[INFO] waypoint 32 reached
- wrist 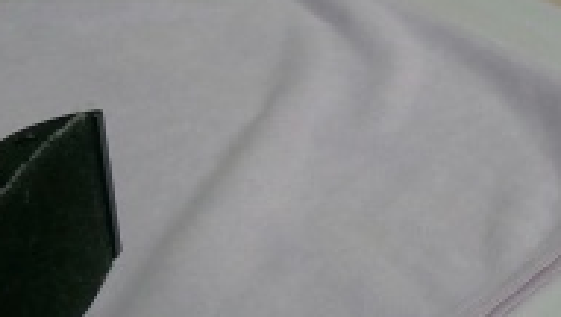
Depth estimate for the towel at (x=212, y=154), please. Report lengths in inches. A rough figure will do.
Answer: Around 12in.
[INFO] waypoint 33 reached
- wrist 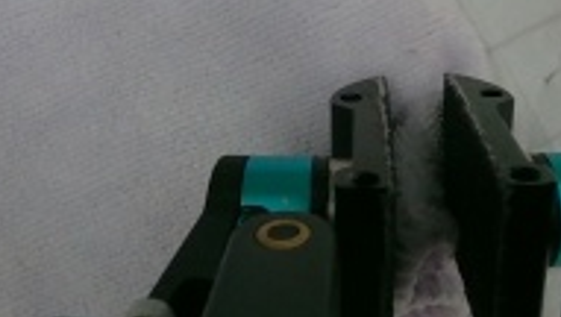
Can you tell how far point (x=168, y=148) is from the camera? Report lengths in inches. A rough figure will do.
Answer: Around 5in.
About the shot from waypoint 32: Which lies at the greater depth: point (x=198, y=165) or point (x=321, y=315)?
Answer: Point (x=198, y=165).
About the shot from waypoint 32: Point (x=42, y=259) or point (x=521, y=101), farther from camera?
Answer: Point (x=521, y=101).
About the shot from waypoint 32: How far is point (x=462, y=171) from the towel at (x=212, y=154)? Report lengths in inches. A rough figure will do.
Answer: Around 5in.
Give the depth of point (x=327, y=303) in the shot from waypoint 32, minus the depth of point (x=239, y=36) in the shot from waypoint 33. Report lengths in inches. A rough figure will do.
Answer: 5in.
